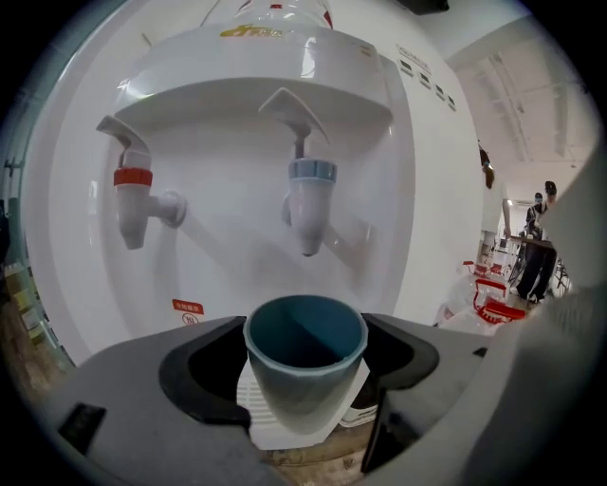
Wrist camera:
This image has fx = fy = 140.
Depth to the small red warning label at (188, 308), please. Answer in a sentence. The small red warning label at (188, 308) lies at roughly 0.119 m from the camera.
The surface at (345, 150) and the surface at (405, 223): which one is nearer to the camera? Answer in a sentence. Of the surface at (345, 150) and the surface at (405, 223), the shallower in depth is the surface at (345, 150).
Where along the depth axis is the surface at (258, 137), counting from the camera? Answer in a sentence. By my estimate, the surface at (258, 137) is 0.100 m from the camera.
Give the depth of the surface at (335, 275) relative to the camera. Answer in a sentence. In camera coordinates, the surface at (335, 275) has a depth of 0.132 m.
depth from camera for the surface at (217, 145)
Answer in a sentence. The distance from the camera to the surface at (217, 145) comes out to 0.097 m.
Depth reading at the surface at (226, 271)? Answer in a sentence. The distance between the lens and the surface at (226, 271) is 0.119 m.
